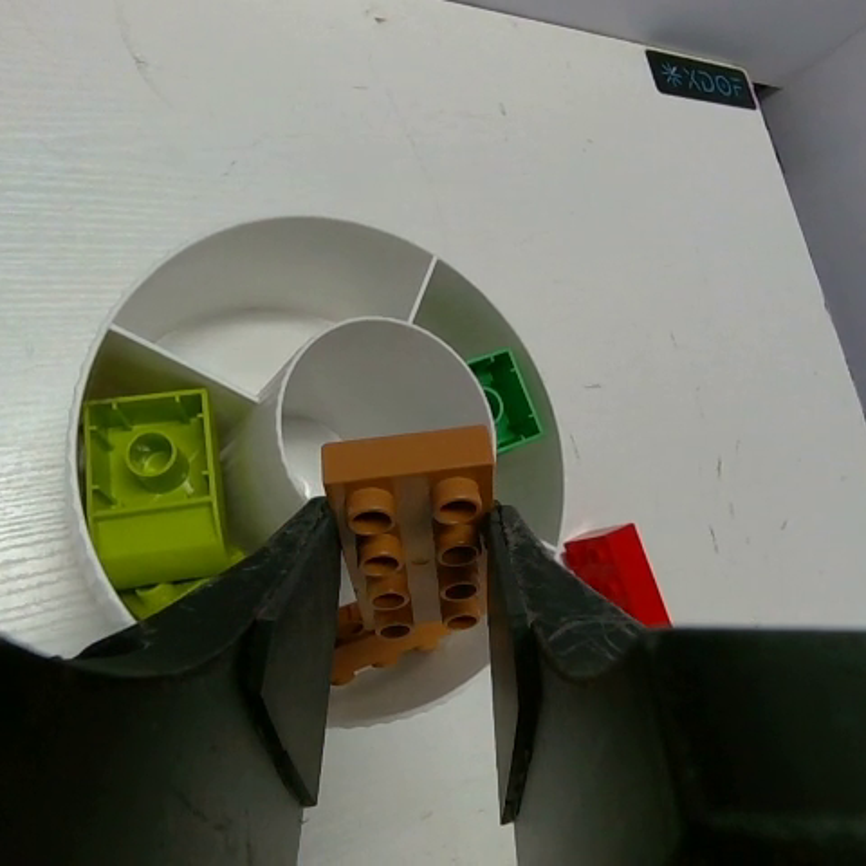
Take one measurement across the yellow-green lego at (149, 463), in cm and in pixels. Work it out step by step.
Physical span ≈ 5.0 cm
Edges: (141, 395), (163, 581)
Span in the image = √((163 - 141)² + (581 - 395)²) = 187 px
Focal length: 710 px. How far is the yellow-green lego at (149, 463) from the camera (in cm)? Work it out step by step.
Depth = focal length × physical span / span in the image = 710 × 5.0 / 187 = 19.0 cm
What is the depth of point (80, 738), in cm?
5.0
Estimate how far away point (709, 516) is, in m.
0.399
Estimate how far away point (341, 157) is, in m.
0.339
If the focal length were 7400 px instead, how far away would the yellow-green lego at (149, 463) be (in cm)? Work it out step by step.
Depth = focal length × physical span / span in the image = 7400 × 5.0 / 187 = 197.9 cm
